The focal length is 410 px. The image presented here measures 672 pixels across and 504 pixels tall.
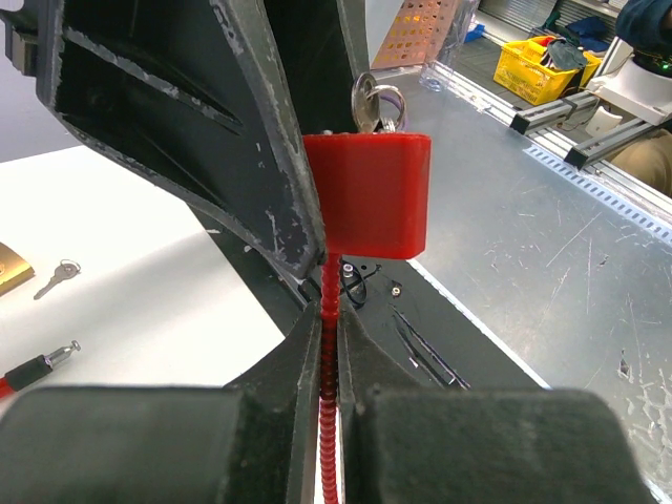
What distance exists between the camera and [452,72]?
32.06 inches

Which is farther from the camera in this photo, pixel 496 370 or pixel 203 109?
pixel 496 370

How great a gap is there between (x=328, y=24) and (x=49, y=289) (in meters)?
0.372

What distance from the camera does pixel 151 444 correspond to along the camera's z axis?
0.102 feet

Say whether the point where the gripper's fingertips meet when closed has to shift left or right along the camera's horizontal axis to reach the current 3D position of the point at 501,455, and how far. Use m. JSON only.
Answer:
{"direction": "right", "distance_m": 0.016}

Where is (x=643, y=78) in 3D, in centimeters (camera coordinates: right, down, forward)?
(59.0, -34.8, 78.2)

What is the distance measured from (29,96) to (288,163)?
57.5cm

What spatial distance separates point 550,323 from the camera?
1.384 feet

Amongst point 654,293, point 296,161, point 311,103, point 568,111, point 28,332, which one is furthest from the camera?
point 568,111

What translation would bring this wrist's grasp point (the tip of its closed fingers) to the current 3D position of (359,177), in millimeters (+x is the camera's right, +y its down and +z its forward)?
(9, -38, -51)

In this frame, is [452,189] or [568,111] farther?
[568,111]

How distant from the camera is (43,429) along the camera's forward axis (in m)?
0.032

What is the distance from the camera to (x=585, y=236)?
53.4cm

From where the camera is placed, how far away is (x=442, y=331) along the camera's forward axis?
39.4 cm

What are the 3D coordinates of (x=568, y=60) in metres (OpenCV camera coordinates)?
(1.806, -1.550, 3.165)

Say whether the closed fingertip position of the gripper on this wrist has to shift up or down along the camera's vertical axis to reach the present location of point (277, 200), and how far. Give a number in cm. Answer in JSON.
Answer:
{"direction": "up", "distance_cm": 3.1}

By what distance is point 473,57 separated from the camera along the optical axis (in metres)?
3.475

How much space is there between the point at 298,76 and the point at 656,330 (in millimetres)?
495

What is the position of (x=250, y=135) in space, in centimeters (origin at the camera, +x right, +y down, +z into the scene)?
(-1.9, -2.7, 8.9)

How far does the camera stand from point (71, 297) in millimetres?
363

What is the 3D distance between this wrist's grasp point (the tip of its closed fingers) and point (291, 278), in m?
0.275

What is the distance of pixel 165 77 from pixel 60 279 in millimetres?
358

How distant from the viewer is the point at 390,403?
0.033m

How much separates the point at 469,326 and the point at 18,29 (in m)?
0.388

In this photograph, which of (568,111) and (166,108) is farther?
(568,111)

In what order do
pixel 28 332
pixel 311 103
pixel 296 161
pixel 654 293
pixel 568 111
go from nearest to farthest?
pixel 296 161 < pixel 311 103 < pixel 28 332 < pixel 654 293 < pixel 568 111

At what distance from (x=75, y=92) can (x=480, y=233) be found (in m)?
0.469
